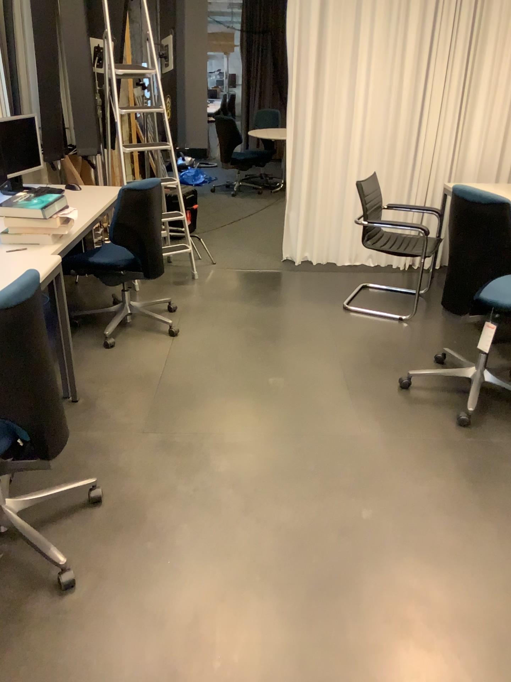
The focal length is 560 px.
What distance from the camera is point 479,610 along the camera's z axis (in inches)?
67.2

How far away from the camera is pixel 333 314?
3785 millimetres

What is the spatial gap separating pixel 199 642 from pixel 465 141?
3.99 meters

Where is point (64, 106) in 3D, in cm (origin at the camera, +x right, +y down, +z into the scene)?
(-127, -151, 376)

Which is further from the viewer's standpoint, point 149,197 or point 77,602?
point 149,197

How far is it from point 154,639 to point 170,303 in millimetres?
2541

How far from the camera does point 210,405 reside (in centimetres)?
275

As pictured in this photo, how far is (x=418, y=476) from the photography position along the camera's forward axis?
7.45ft

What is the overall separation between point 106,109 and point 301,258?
188 cm

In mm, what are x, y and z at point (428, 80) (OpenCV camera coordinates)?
(1282, -1867, 4156)

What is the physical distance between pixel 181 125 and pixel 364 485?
3.01 m

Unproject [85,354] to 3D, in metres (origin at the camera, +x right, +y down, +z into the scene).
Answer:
(-0.94, 0.12, 3.14)

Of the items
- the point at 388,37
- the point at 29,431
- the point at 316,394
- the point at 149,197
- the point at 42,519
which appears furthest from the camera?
the point at 388,37

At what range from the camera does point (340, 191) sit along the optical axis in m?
4.50

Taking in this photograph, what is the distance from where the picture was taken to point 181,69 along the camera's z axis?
4023 mm

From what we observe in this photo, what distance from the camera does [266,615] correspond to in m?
1.67

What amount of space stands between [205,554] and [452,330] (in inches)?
87.8

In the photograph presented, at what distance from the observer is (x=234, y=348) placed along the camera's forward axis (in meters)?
3.30

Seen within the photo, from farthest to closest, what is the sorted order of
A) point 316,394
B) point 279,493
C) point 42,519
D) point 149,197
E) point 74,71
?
point 74,71, point 149,197, point 316,394, point 279,493, point 42,519

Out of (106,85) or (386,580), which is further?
(106,85)

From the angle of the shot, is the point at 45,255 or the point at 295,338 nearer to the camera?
the point at 45,255

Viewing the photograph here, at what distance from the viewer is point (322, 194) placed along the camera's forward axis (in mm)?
4516

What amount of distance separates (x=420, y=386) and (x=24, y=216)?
2.11 m
